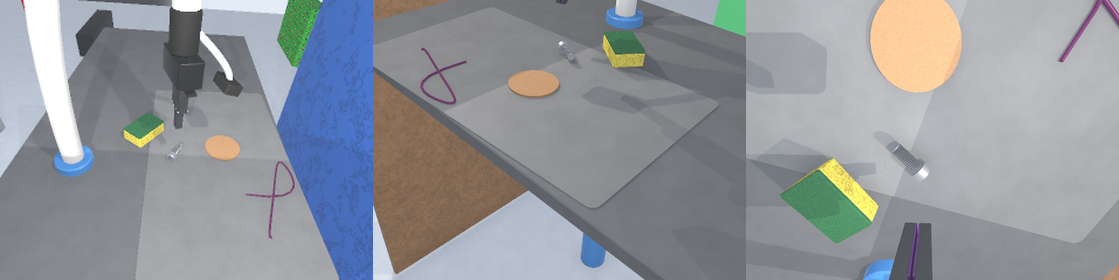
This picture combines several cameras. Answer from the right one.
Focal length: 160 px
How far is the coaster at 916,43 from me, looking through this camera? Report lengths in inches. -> About 6.7 in
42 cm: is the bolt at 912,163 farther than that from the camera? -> No
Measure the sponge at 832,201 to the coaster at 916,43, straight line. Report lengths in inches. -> About 8.1 in
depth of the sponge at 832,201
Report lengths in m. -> About 0.200 m
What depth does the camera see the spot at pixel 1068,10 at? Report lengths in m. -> About 0.166 m
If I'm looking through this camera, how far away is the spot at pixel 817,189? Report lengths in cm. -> About 19.4 cm
